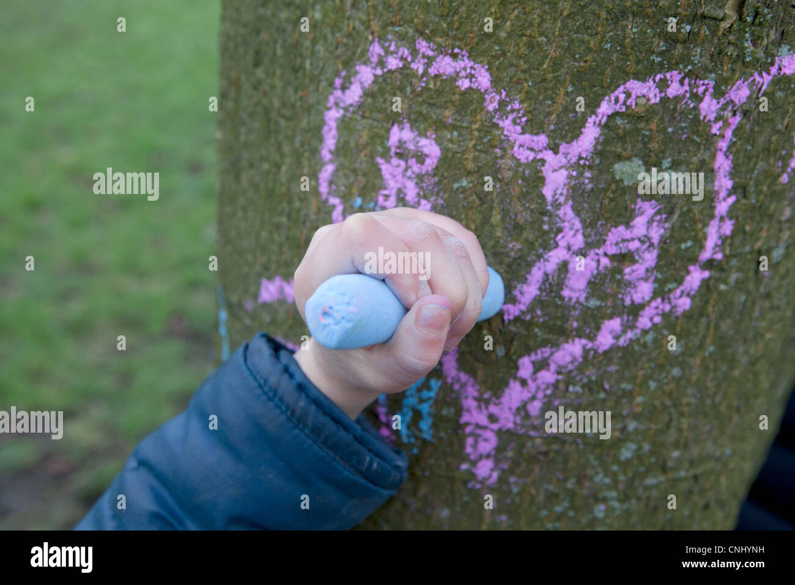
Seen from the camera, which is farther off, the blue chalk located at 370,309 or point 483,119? Point 483,119
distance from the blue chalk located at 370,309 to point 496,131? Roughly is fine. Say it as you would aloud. Thirteen centimetres
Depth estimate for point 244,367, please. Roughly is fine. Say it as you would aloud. Forty-two centimetres
